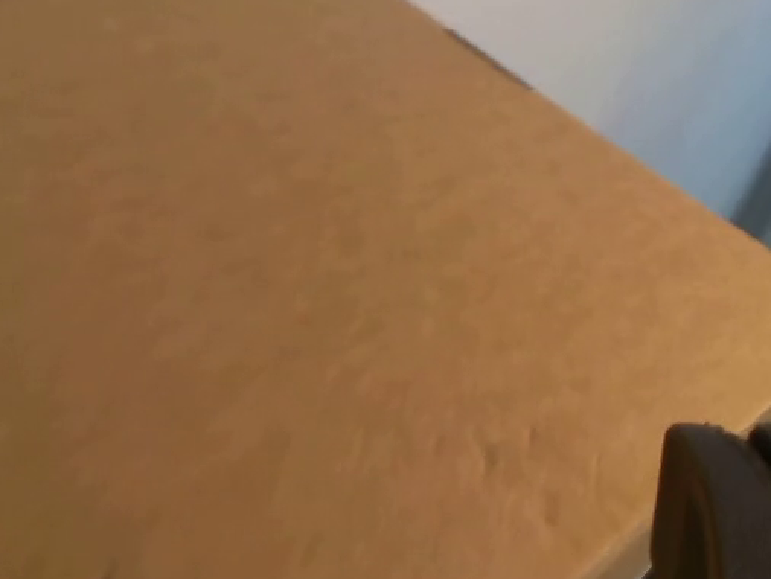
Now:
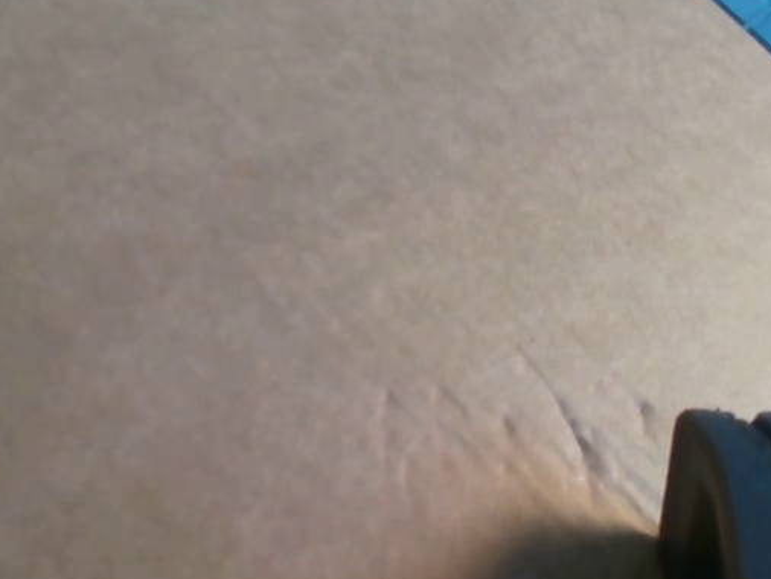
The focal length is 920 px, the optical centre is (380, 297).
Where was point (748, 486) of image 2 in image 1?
on the gripper
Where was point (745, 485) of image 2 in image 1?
on the gripper
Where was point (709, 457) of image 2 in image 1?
on the gripper
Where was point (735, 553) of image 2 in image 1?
on the gripper
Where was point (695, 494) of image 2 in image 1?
on the gripper
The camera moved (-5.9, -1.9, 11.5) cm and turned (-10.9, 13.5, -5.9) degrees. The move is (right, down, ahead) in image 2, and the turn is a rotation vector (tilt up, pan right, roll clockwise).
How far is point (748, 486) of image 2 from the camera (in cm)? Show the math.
Match in image 1: it moves with the camera, so can't triangulate
Depth ≈ 9.6 cm
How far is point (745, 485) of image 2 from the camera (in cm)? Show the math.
Match in image 1: it moves with the camera, so can't triangulate
Depth ≈ 9.7 cm
